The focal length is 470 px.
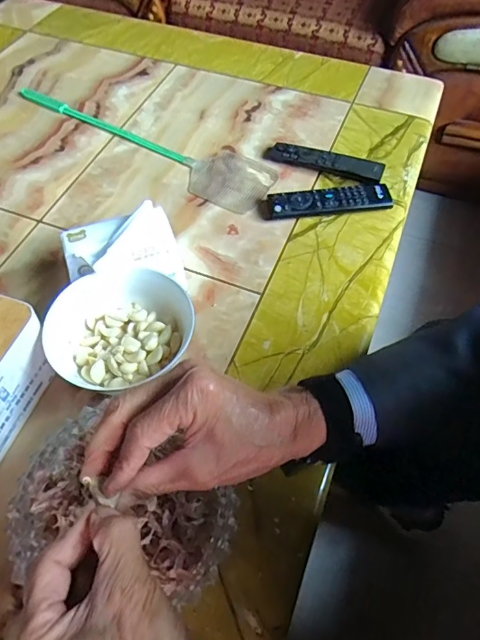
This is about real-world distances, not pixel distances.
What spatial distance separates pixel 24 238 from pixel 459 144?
42.73 inches

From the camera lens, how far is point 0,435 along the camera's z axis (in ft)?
1.433

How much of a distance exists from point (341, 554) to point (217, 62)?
902 millimetres

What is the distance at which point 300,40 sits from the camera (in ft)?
3.727

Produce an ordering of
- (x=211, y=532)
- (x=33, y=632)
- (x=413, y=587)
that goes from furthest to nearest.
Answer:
(x=413, y=587) → (x=211, y=532) → (x=33, y=632)

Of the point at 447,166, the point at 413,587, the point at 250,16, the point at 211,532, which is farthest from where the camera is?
the point at 447,166

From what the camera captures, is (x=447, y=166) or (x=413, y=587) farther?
(x=447, y=166)

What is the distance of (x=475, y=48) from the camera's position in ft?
3.361

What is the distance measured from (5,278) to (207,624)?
0.433m

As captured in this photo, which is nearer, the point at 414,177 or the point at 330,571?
the point at 414,177

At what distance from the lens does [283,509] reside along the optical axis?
1.399ft

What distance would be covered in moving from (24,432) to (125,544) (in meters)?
0.255

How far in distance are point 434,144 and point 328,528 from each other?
3.203 ft

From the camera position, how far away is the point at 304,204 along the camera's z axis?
0.615m

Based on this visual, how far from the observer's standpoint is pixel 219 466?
296mm

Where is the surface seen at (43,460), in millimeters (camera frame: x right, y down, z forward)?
(-174, 125, 419)

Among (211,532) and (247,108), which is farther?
(247,108)

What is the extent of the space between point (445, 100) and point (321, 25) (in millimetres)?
348

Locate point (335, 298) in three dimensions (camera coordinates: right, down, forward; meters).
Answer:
(0.112, -0.025, 0.552)

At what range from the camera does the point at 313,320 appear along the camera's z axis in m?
0.535

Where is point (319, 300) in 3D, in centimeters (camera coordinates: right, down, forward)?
(9.3, -2.2, 55.2)

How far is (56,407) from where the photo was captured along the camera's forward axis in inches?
19.02

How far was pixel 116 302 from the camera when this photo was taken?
0.495 meters
